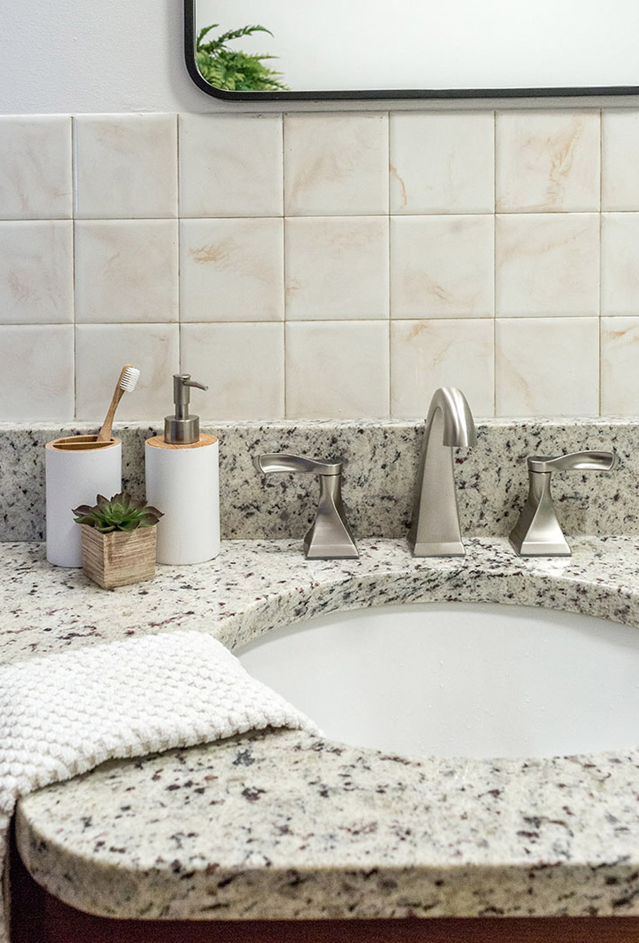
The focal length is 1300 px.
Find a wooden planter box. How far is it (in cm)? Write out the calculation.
Pixel: (119, 556)
Edges: (82, 556), (154, 556)
Size in pixels = 154 - 82 = 72 px
True size ≈ 6.7 cm
Depth = focal length × true size / size in pixels = 1300 × 6.7 / 72 = 121.0 cm
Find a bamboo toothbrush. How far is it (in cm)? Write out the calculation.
Pixel: (120, 391)
Edges: (100, 441), (132, 367)
Size in pixels = √((132 - 100)² + (441 - 367)²) = 81 px
True size ≈ 7.9 cm
Depth = focal length × true size / size in pixels = 1300 × 7.9 / 81 = 126.8 cm
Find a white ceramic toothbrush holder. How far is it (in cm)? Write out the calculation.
Pixel: (75, 490)
Edges: (53, 564), (92, 437)
Size in pixels = √((92 - 53)² + (564 - 437)²) = 133 px
True size ≈ 12.8 cm
Depth = focal length × true size / size in pixels = 1300 × 12.8 / 133 = 125.1 cm
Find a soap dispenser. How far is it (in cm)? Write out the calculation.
Pixel: (184, 483)
Edges: (180, 374), (188, 562)
Size in pixels = √((188 - 180)² + (562 - 374)²) = 188 px
True size ≈ 18.3 cm
Depth = focal length × true size / size in pixels = 1300 × 18.3 / 188 = 126.5 cm
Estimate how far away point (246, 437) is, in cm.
133.1
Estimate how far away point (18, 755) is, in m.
0.91
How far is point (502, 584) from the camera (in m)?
1.24
